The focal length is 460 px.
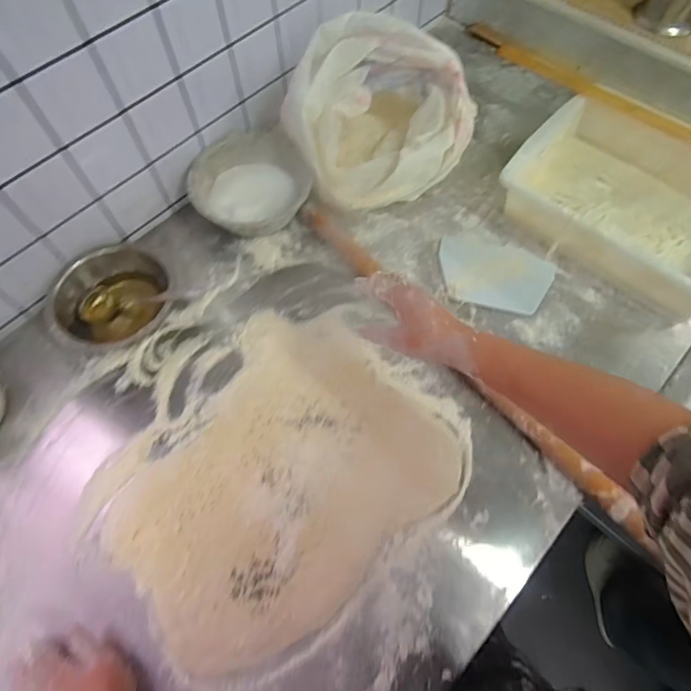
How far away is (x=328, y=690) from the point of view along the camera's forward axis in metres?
0.547

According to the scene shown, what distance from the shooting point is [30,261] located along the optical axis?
0.698 meters

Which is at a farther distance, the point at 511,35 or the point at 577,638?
the point at 577,638

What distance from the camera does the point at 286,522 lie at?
0.619 meters

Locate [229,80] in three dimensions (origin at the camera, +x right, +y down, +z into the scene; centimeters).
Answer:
(-19.6, -44.6, 75.2)

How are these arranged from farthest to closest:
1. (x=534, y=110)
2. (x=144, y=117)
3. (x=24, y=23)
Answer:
(x=534, y=110) > (x=144, y=117) > (x=24, y=23)

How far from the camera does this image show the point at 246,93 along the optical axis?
79.5 cm

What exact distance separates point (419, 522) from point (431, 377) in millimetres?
208

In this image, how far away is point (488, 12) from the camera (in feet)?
3.555

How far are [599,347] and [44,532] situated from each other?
84.5cm

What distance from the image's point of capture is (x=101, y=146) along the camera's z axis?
66.1 centimetres

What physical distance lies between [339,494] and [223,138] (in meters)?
0.644

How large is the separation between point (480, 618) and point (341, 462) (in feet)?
0.819

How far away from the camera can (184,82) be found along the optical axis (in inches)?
27.25

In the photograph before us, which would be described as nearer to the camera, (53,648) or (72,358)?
(53,648)

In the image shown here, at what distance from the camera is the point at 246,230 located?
0.769m

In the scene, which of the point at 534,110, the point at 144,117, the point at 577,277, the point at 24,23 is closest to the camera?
the point at 24,23

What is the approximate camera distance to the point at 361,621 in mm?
576

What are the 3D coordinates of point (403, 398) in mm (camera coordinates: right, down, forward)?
(84, 77, 697)

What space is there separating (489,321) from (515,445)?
19.7 cm

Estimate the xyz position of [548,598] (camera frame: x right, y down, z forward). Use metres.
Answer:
(0.542, 0.673, 1.285)

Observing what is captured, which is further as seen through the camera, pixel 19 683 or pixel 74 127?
pixel 74 127

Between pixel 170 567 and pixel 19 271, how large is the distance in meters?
0.496
